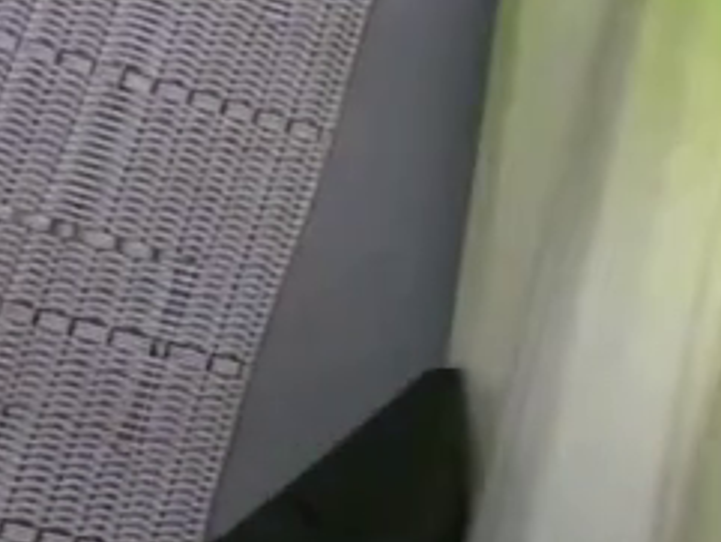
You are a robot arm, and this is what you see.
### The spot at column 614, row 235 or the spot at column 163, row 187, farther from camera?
The farther one is the spot at column 163, row 187.

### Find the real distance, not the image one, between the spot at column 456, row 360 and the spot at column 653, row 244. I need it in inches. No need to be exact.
About 1 inch, straight-line.

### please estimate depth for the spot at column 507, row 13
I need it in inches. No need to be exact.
The camera is 4 inches from the spot at column 507, row 13.

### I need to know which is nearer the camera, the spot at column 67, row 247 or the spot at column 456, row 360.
The spot at column 456, row 360 is in front.

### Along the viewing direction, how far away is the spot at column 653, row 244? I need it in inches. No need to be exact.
I'd estimate 4 inches.

